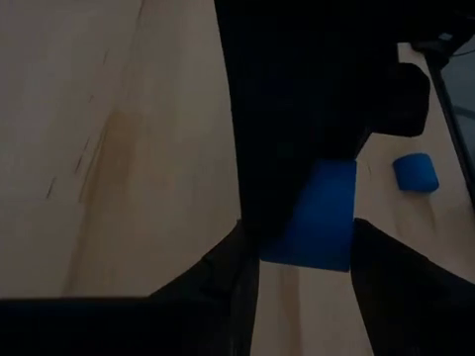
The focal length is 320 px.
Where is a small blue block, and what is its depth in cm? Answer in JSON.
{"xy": [417, 177], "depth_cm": 27.9}
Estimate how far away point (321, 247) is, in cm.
9.3
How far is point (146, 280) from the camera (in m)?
0.186
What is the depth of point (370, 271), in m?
0.085
